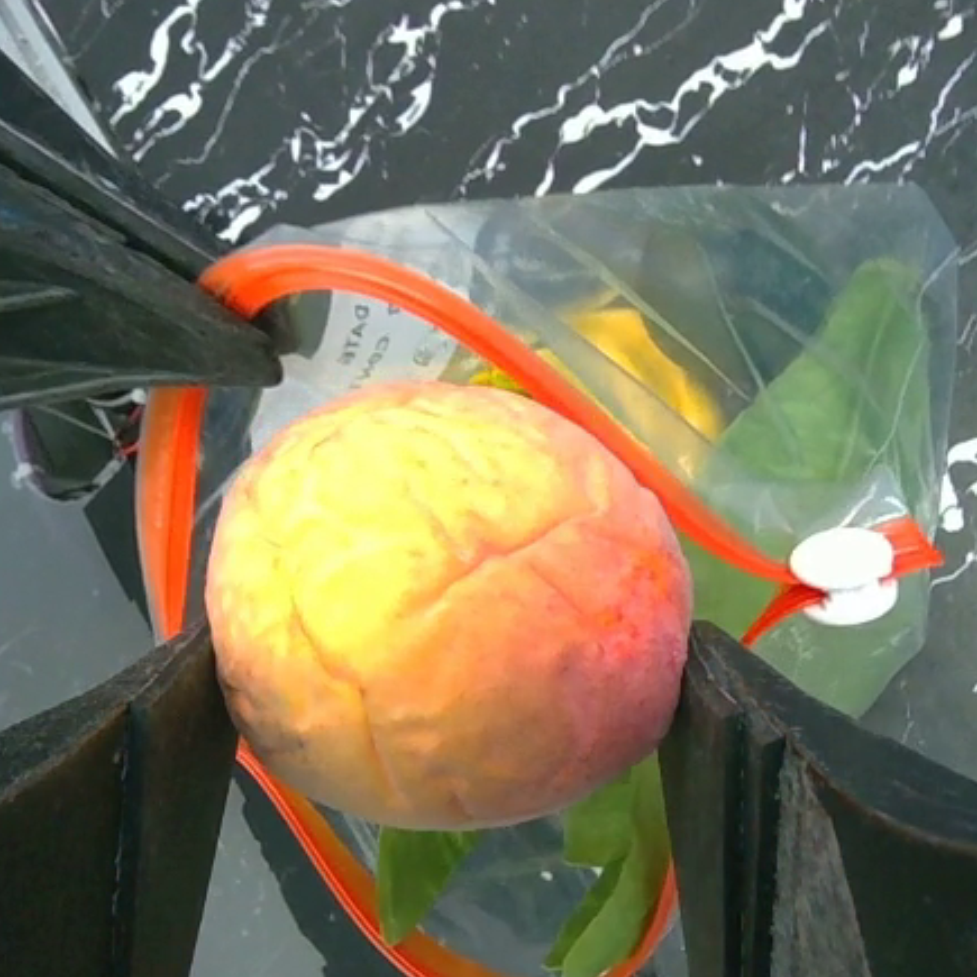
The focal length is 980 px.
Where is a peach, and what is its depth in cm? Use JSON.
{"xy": [448, 576], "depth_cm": 11.3}
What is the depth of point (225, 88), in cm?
51.4
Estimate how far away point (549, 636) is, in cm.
11.4
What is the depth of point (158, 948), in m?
0.105
